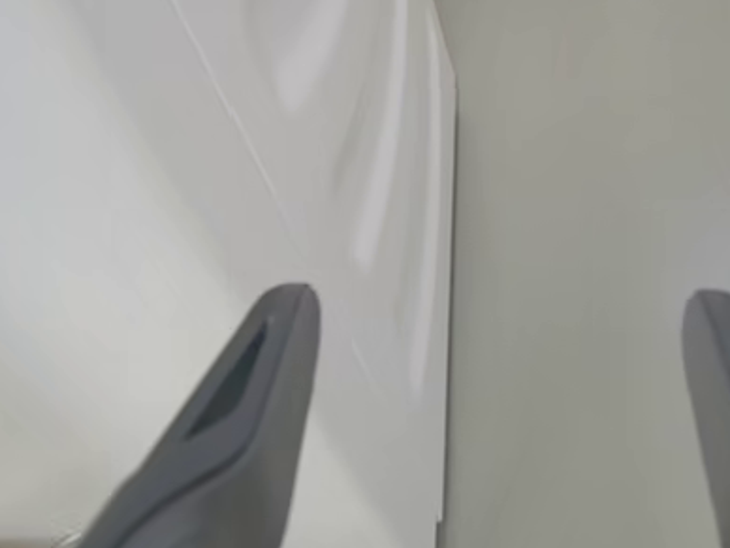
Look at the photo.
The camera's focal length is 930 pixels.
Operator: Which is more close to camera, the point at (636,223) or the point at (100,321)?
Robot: point at (100,321)
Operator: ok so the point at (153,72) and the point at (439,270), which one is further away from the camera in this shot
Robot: point at (439,270)
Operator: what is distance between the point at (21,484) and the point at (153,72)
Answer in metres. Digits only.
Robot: 0.190
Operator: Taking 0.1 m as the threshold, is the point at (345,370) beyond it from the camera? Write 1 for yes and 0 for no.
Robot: 1
